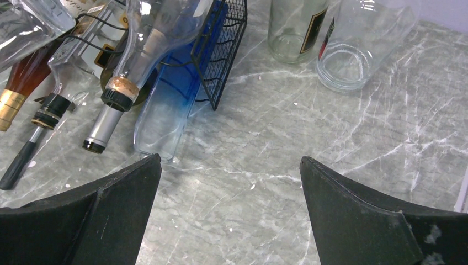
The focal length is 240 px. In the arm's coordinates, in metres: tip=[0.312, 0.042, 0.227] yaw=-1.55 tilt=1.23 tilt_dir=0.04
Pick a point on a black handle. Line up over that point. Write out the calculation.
Black handle: pixel (12, 175)
Spot straight below the gripper: (243, 195)
Error right in the image ≈ -0.366 m
Error up in the image ≈ 0.033 m
Image right, in the arm's axes = (cos(yaw), sin(yaw)) = (cos(-1.55), sin(-1.55)) = (0.021, -1.000)
Image up, in the arm's axes = (-sin(yaw), cos(yaw)) = (1.000, 0.021)
Move = error right × image right + error up × image up = -0.366 × (0.021, -1.000) + 0.033 × (1.000, 0.021) = (0.025, 0.367) m
New position = tip + move = (0.312, 0.042) + (0.025, 0.367) = (0.337, 0.409) m
Length of the move = √(0.025² + 0.367²) = 0.368 m
Lined up already (within 0.02 m)? 0.368 ≥ 0.02, so no
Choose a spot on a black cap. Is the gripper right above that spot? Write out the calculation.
Black cap: pixel (114, 99)
Spot straight below the gripper: (243, 195)
Error right in the image ≈ -0.114 m
Error up in the image ≈ 0.073 m
Image right, in the arm's axes = (cos(yaw), sin(yaw)) = (cos(-1.55), sin(-1.55)) = (0.021, -1.000)
Image up, in the arm's axes = (-sin(yaw), cos(yaw)) = (1.000, 0.021)
Move = error right × image right + error up × image up = -0.114 × (0.021, -1.000) + 0.073 × (1.000, 0.021) = (0.071, 0.116) m
New position = tip + move = (0.312, 0.042) + (0.071, 0.116) = (0.383, 0.158) m
Length of the move = √(0.071² + 0.116²) = 0.136 m
Lined up (within 0.02 m)? 0.136 ≥ 0.02, so no
